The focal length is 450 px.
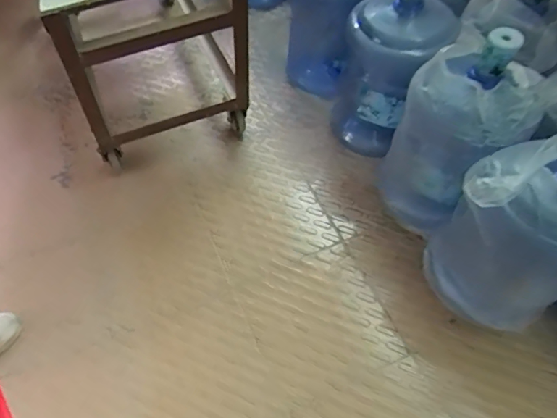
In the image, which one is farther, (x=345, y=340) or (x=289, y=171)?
(x=289, y=171)

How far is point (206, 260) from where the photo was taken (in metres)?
1.140

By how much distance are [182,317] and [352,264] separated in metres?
0.444

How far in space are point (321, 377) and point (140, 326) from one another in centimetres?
43.4

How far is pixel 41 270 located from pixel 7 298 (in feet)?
0.343

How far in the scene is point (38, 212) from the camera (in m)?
1.230

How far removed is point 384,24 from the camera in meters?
1.074

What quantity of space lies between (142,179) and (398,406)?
0.880 metres

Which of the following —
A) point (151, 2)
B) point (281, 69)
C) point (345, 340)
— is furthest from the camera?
point (151, 2)

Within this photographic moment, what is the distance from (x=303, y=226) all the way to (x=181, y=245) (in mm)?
328

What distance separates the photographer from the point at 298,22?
1428 mm

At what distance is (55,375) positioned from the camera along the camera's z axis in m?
0.984

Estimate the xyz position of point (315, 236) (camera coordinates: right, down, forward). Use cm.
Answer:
(9.4, 7.3, 118.3)

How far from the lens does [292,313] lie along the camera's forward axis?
1072mm

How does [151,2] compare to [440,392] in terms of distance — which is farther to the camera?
[151,2]

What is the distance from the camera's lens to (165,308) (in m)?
1.051

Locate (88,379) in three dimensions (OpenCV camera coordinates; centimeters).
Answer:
(-43.5, 39.1, 97.6)

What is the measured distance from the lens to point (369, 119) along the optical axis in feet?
4.048

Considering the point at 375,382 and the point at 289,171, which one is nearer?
the point at 375,382

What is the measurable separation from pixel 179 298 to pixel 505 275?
0.703 metres

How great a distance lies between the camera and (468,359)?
105.2cm

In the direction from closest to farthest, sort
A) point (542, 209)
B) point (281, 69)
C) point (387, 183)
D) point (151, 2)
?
1. point (542, 209)
2. point (387, 183)
3. point (281, 69)
4. point (151, 2)

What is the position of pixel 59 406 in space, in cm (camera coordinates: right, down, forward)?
(-48.8, 44.2, 94.7)
